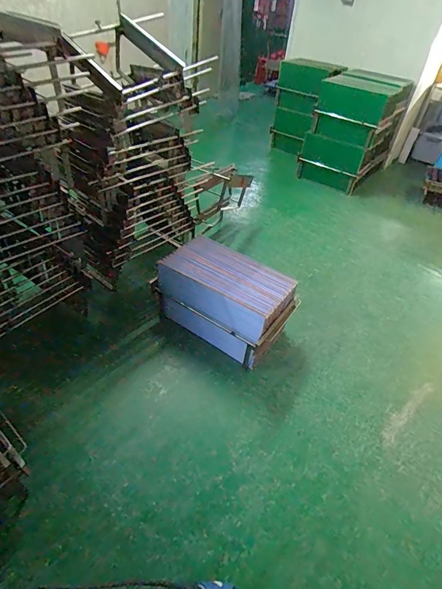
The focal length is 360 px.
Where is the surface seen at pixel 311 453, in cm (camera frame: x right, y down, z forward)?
(37.2, 65.1, 146.4)

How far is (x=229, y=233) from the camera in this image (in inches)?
103.76

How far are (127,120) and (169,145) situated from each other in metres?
0.283

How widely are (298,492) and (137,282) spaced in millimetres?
1389

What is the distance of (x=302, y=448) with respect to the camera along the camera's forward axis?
4.873 feet

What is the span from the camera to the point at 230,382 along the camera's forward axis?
1.672 m

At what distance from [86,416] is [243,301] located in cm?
84.6

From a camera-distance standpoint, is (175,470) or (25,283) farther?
(25,283)

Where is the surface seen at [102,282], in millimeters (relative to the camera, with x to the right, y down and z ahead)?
(-643, -65, 1946)

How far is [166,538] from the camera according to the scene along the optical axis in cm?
123.0

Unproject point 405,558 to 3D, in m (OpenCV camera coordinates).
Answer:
(0.631, 0.904, 1.226)

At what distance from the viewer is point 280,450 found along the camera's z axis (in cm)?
147.2

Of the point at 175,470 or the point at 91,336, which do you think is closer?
the point at 175,470

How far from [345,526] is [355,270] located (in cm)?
164.2

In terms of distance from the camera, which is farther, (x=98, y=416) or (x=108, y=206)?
(x=108, y=206)

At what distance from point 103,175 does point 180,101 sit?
1.709 feet

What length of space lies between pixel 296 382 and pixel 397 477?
543 mm

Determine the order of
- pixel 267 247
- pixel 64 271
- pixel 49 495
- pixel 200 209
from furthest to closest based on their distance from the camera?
pixel 267 247 → pixel 200 209 → pixel 64 271 → pixel 49 495

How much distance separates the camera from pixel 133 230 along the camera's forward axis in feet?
6.342

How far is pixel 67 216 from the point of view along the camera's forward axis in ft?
4.976

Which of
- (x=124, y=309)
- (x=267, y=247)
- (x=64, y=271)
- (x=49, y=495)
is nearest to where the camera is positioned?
(x=49, y=495)

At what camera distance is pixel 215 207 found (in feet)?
7.848

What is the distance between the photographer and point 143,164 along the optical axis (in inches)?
70.17
